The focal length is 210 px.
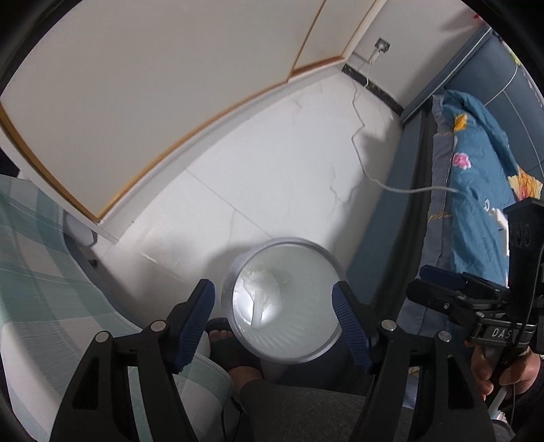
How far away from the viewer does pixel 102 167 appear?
10.88 inches

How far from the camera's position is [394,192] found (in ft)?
1.847

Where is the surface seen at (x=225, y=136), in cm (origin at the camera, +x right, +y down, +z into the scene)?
(-15.0, -31.4, 63.1)

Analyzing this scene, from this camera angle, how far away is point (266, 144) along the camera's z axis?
2.166ft

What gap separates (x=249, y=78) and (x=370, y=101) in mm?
917

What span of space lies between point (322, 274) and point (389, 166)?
2.361 feet

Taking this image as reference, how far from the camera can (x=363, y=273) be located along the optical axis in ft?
1.460

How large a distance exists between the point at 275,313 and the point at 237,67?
0.596 metres

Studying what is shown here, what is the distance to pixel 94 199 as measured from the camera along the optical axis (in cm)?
30.4

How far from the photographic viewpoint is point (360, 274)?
18.11 inches

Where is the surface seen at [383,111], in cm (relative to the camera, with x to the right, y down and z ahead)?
(69.3, -74.5, 99.9)

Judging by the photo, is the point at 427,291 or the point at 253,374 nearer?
the point at 427,291

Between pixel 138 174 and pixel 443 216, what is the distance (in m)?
0.634

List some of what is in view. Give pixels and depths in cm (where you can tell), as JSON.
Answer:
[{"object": "white bin", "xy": [332, 269], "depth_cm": 35.3}, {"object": "white cable", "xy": [401, 191]}]

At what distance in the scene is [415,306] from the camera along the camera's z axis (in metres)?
0.239

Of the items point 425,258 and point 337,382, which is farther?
point 425,258

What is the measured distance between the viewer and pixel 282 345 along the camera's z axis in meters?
0.298
